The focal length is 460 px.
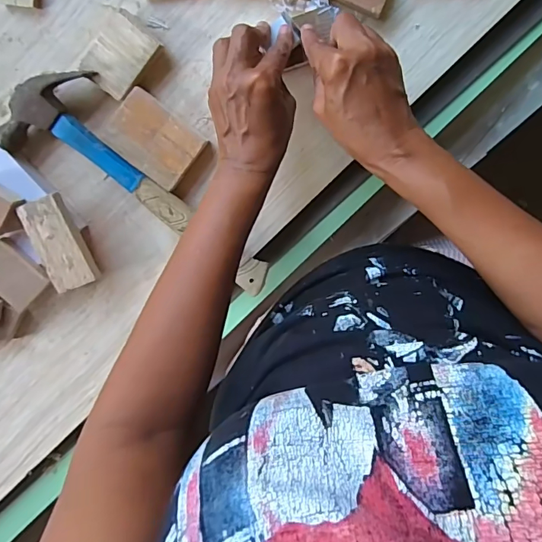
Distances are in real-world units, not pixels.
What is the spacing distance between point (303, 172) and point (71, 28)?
0.836 feet

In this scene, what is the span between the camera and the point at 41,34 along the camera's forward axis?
0.404 meters

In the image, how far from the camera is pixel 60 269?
44.4cm

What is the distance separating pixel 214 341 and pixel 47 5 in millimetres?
341

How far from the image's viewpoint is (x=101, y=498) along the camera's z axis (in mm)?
263

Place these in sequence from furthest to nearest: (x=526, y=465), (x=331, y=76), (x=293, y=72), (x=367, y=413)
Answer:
(x=293, y=72) → (x=331, y=76) → (x=367, y=413) → (x=526, y=465)

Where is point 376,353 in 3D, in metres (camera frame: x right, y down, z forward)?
(0.062, 0.044, 0.271)

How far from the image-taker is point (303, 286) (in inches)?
15.34

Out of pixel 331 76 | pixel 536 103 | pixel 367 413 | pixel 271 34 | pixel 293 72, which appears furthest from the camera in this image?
pixel 536 103

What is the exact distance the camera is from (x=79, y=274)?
17.60 inches

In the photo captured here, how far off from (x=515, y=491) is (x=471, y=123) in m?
0.375

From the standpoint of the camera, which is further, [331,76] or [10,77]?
[10,77]

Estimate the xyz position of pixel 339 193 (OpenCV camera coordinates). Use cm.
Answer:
(7.0, -8.1, 44.9)

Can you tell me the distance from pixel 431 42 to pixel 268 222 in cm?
22.8

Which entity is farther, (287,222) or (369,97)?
(287,222)

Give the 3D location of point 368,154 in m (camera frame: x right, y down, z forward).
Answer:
(0.069, -0.083, 0.307)

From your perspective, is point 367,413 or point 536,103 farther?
point 536,103

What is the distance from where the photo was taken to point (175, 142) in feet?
1.357

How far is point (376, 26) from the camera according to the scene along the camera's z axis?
380mm

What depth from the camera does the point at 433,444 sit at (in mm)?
188

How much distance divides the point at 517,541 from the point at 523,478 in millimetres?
19

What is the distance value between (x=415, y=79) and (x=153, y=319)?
30.8 centimetres

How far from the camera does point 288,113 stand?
0.341m
